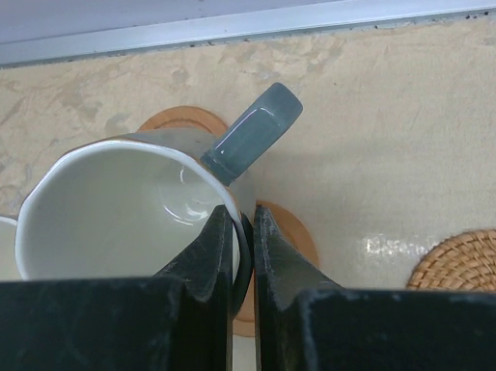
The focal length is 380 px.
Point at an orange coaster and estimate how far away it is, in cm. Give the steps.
Location: (180, 116)
Edges: (151, 117), (223, 122)
Apparent span = √((223 − 151)² + (122 − 117)²) = 72 px
Real span ≈ 5.8 cm
Distance = focal length × real span / apparent span = 380 × 5.8 / 72 = 30.6 cm
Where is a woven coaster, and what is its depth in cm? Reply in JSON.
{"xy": [492, 260], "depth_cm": 22.8}
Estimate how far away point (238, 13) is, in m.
0.310
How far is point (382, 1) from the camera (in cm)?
28.6
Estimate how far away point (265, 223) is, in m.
0.121
